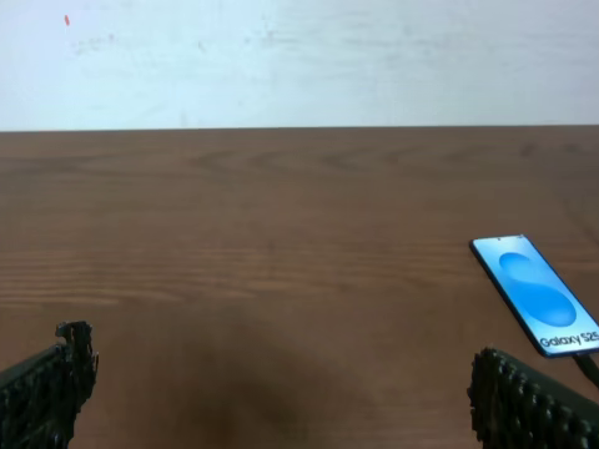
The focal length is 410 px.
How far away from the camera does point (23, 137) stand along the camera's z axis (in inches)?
23.65

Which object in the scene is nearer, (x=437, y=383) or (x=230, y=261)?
(x=437, y=383)

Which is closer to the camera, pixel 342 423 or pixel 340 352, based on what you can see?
pixel 342 423

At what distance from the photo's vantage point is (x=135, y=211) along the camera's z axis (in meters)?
0.499

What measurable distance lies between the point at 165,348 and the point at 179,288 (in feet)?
0.226

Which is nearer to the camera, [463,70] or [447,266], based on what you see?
[447,266]

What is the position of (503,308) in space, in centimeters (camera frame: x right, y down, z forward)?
(21.3, 8.9, 43.3)

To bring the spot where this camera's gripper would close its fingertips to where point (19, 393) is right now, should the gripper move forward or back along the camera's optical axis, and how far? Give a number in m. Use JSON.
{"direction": "back", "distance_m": 0.023}

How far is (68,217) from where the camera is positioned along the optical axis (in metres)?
0.482

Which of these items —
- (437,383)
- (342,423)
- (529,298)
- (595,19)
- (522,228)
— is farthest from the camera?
(595,19)

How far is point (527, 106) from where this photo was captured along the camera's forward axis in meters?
0.723

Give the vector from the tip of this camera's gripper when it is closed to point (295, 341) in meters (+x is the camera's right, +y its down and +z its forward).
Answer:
(0.000, 0.077, 0.290)

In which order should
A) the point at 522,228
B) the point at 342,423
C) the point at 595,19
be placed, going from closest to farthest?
the point at 342,423 < the point at 522,228 < the point at 595,19

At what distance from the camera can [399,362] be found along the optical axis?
37.8 cm

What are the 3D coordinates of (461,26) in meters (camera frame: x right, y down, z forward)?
(0.239, -0.294, 0.610)

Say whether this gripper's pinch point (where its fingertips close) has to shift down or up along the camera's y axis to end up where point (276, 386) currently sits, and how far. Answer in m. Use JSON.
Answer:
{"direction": "down", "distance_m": 0.107}

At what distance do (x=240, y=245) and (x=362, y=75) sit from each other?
0.348 metres

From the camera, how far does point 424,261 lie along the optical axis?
475mm

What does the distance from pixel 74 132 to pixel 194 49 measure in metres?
0.236

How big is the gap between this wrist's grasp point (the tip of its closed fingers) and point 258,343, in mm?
297

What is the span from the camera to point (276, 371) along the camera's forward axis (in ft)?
1.185

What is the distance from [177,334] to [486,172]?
0.500 metres

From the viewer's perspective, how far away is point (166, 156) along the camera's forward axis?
0.592 m

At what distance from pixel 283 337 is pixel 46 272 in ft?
0.862

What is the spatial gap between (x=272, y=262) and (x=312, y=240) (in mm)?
60

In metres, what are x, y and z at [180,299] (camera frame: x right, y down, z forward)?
(-0.122, 0.077, 0.408)

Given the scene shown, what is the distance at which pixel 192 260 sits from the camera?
0.448 meters
